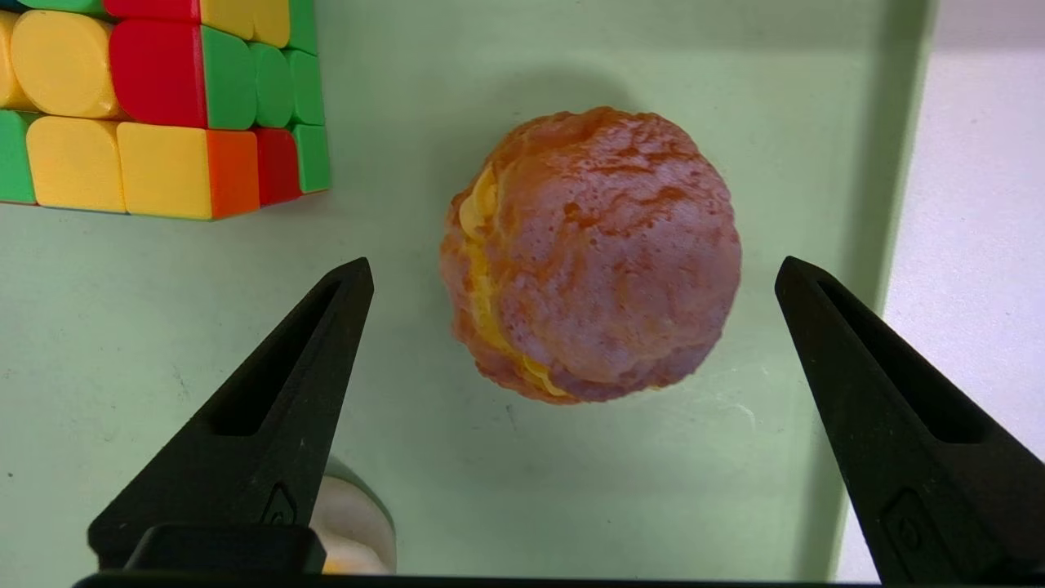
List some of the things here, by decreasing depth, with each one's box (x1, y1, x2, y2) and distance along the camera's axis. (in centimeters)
- light green tray: [0, 0, 931, 586]; 17.5 cm
- brown cream puff: [440, 107, 741, 404]; 10.4 cm
- colorful puzzle cube: [0, 0, 331, 220]; 10.2 cm

